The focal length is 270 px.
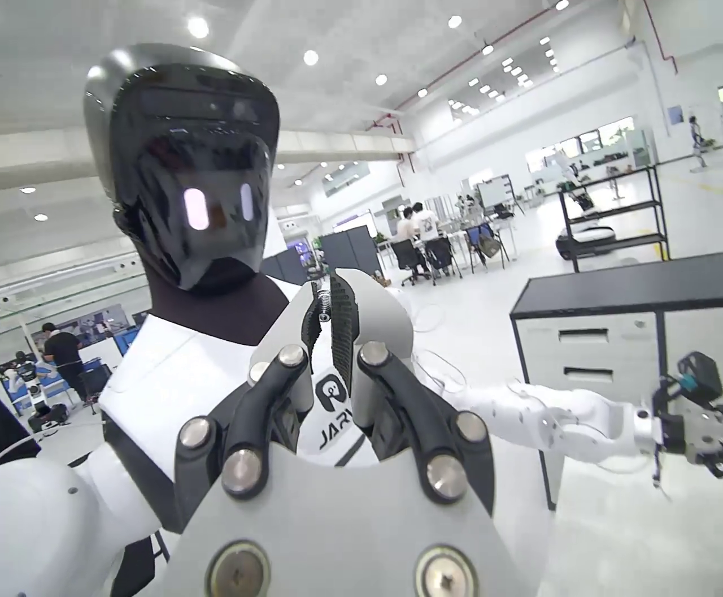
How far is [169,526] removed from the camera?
23.3cm

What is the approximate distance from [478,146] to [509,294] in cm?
457.0

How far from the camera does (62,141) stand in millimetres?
3173

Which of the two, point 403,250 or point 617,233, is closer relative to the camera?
point 617,233

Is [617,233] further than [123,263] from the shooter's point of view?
No

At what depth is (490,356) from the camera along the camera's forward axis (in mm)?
2312

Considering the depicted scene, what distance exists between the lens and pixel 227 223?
0.896 feet

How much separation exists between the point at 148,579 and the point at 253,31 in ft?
16.633

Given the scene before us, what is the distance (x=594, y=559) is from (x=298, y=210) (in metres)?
6.621

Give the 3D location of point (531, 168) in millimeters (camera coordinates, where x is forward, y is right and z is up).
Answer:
(5574, 3932, 2619)

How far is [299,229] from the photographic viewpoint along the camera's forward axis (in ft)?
20.490

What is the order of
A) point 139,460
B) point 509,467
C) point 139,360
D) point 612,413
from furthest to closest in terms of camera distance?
point 509,467 > point 612,413 > point 139,360 > point 139,460

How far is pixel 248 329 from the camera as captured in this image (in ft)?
0.938

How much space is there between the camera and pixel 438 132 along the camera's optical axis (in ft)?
21.399

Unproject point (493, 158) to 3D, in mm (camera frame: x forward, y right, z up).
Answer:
(6030, 3334, 3049)

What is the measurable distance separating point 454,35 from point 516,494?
6409 mm

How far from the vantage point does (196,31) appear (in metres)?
2.999

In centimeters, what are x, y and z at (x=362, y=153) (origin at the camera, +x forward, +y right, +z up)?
(631.1, 31.5, 322.1)

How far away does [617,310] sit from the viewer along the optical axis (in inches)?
25.88

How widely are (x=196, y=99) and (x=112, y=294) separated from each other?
263.97 inches

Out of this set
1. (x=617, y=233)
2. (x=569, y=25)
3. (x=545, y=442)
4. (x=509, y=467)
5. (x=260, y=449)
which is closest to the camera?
(x=260, y=449)

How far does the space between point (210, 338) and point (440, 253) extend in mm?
4391

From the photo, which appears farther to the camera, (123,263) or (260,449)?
(123,263)
